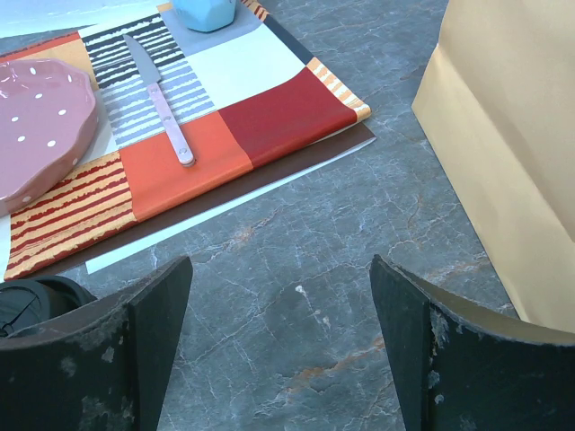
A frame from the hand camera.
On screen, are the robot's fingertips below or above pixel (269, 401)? above
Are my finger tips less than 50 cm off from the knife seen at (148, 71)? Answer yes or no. yes
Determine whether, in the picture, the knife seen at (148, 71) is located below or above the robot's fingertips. above
